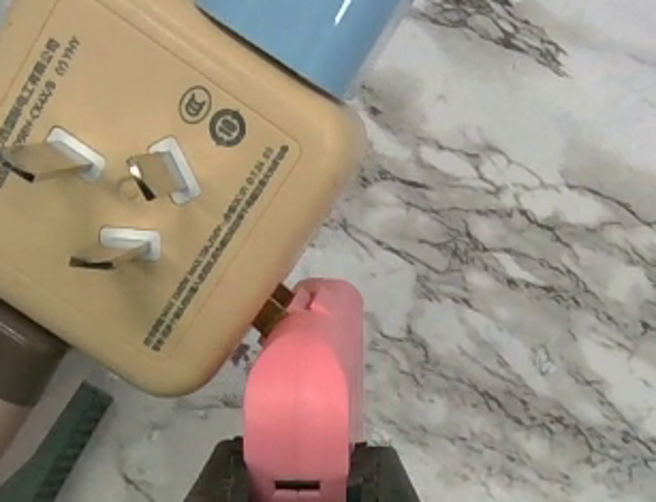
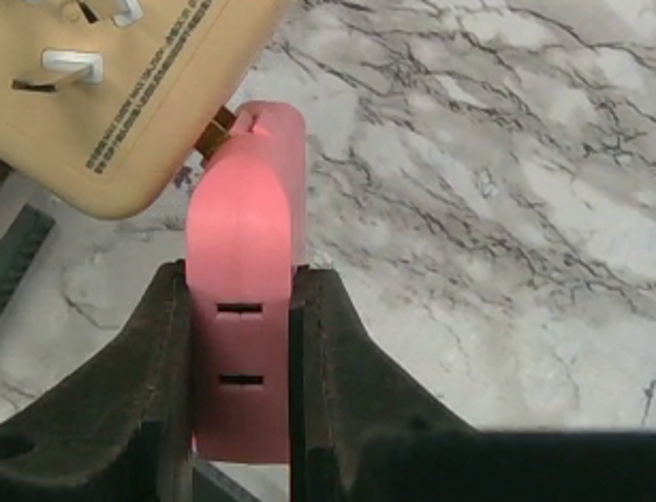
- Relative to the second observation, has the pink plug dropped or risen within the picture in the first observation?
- Dropped
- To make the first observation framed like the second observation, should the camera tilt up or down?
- Down
